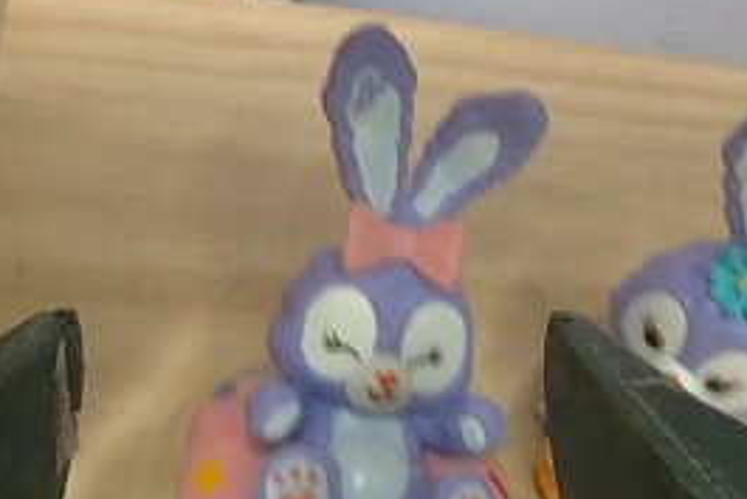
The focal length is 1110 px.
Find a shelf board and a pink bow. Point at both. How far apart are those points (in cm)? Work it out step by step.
Shelf board: at (159, 190), depth: about 26.3 cm
Pink bow: at (370, 238), depth: about 19.2 cm
Difference in the image plane: about 5.0 cm
Depth difference = 26.3 - 19.2 = 7.1 cm
Distance = sqrt(difference in the image plane^2 + depth difference^2) = sqrt(5.0^2 + 7.1^2) = 8.7 cm
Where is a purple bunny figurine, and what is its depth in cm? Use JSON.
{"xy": [708, 308], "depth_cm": 20.4}
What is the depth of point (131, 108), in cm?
28.0
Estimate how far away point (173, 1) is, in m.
0.32
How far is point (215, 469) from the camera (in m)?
0.19
